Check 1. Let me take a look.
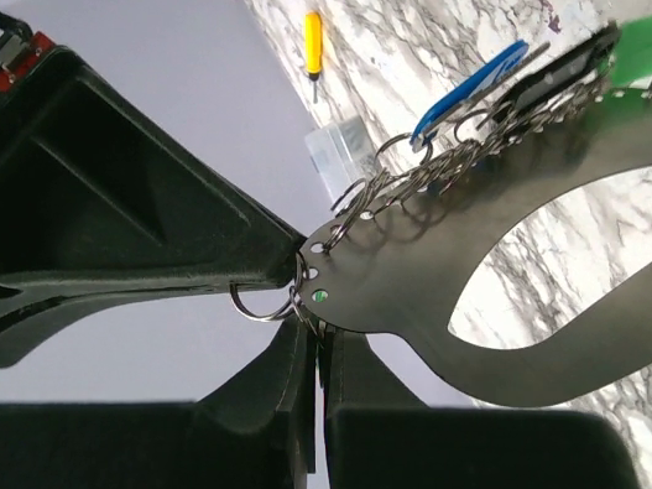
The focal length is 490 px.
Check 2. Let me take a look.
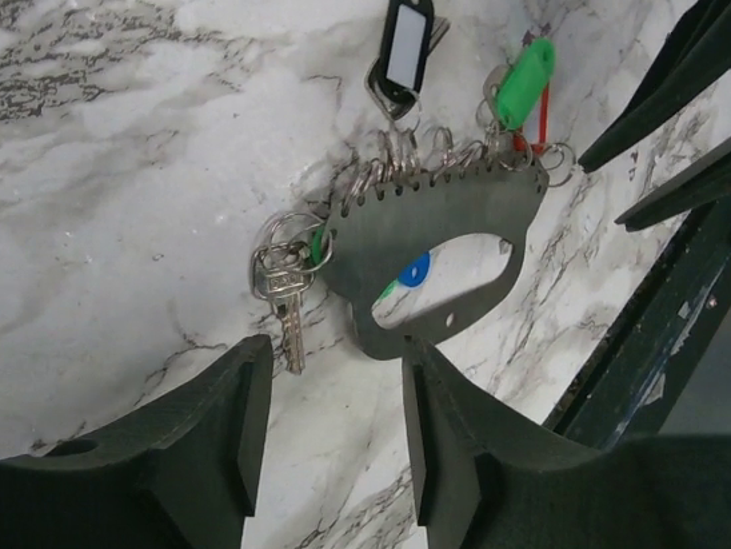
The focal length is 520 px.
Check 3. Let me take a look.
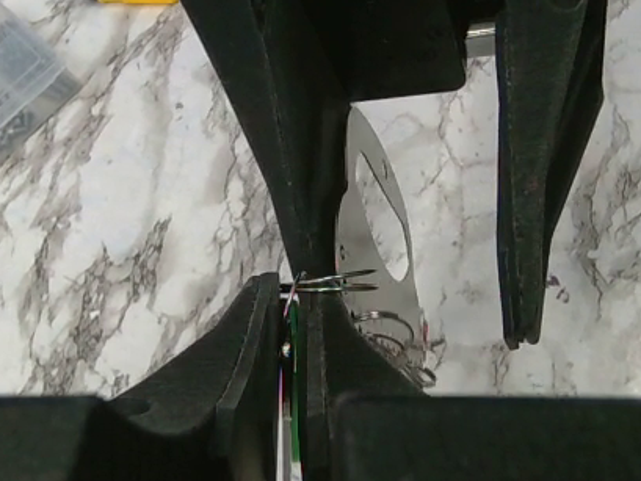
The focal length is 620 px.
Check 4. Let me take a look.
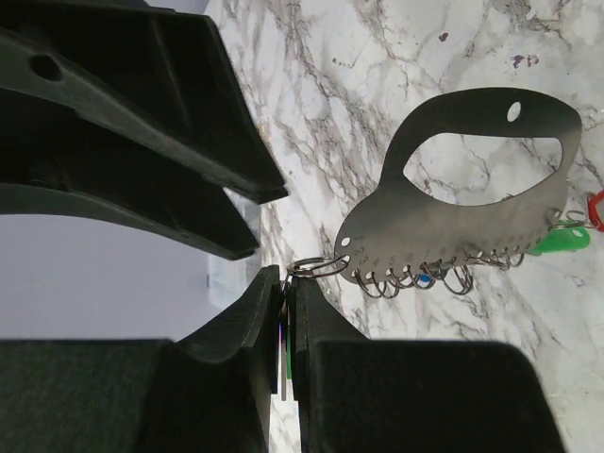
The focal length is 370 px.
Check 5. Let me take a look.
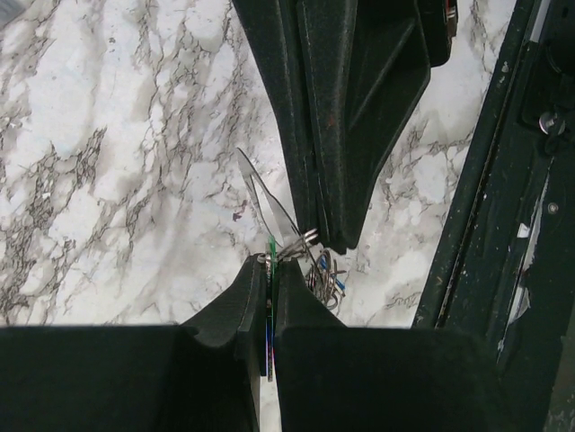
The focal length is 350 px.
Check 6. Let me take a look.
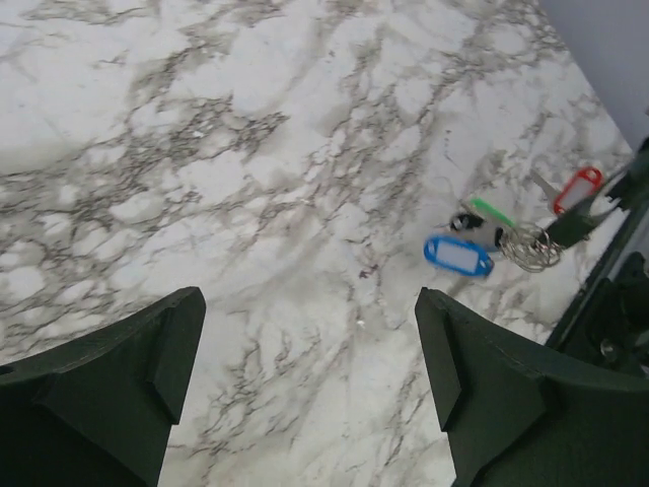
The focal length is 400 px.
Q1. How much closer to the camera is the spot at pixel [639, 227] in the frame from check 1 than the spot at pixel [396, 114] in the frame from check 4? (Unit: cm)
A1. 13 centimeters

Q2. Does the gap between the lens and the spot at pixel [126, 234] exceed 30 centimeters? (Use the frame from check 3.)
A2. Yes

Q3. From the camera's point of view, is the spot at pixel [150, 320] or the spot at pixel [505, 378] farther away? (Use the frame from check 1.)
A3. The spot at pixel [150, 320]

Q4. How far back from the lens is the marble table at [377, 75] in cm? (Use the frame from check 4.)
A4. 41 centimeters

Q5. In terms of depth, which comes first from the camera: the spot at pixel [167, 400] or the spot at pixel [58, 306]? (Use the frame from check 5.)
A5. The spot at pixel [167, 400]

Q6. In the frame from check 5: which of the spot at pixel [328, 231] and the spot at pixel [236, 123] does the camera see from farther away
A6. The spot at pixel [236, 123]

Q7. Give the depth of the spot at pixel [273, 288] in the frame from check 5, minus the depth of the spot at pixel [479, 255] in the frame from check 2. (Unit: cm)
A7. -14 centimeters

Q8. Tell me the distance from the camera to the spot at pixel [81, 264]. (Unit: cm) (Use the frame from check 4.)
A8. 62 centimeters

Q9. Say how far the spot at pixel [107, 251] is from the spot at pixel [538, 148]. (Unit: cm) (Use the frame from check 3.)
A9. 41 centimeters

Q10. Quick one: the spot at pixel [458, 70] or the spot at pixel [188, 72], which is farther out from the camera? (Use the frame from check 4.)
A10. The spot at pixel [458, 70]

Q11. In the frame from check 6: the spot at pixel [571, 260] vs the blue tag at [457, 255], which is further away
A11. The spot at pixel [571, 260]

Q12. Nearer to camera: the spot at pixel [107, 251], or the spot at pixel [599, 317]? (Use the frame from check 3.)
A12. The spot at pixel [599, 317]

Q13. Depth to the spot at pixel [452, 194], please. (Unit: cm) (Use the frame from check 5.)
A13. 38 centimeters

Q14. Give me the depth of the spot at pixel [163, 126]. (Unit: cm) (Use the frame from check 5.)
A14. 38 centimeters

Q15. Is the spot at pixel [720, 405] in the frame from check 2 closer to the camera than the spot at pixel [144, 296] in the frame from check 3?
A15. No

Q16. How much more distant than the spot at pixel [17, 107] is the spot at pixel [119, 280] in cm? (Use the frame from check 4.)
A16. 50 centimeters

